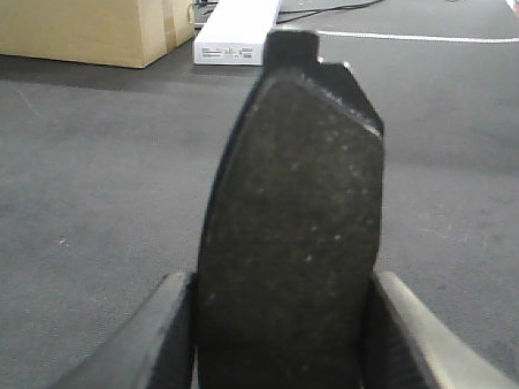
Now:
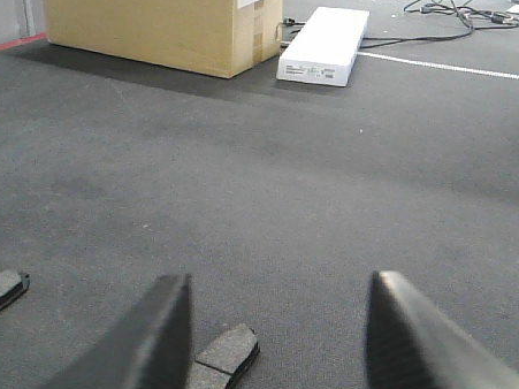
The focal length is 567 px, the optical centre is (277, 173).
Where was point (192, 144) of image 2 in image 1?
[108, 144]
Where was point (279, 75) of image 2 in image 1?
[195, 59]
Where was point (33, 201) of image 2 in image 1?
out of view
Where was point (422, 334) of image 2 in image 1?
on the gripper
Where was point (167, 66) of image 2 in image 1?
[74, 61]
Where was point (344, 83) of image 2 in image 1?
[263, 61]
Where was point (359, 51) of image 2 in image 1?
[276, 26]
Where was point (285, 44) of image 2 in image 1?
[200, 25]
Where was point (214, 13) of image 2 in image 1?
[117, 0]
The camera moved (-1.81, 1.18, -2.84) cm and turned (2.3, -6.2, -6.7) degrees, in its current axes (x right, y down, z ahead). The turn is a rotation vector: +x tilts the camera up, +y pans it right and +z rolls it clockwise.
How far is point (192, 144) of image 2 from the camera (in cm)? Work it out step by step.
Match in image 1: (108, 144)
Lens distortion: small
Without the rotation = (108, 144) rotated by (-2.3, 6.2, 6.7) degrees = (176, 152)
Disparity in x = 176 - 192 = -16 px
Pixels from centre = 176 - 277 = -101 px
Depth = (focal length * move right - pixels from centre * move ahead) / disparity = (567 * (-1.81) - (-101) * (-2.84)) / (-16) = (-1026.27 - 286.84) / (-16) = -1313.11 / (-16) = 82.1 cm
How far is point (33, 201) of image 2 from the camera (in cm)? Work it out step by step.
Match in image 1: out of view, so can't triangulate
Estimated depth: about 65.6 cm
